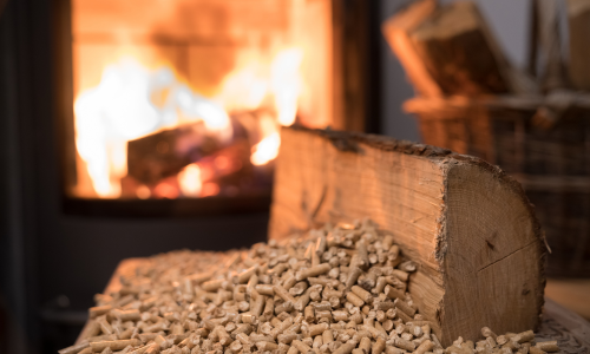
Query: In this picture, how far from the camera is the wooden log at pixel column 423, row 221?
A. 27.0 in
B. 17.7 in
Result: B
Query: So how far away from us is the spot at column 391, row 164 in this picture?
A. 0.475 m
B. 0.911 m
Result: A
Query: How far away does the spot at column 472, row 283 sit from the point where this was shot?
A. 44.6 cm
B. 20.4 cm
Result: A
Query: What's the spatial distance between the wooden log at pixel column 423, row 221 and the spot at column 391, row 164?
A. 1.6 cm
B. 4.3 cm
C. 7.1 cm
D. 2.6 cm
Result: B
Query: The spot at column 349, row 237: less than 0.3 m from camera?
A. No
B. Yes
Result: A
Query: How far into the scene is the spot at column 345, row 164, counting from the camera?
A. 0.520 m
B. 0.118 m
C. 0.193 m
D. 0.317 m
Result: A
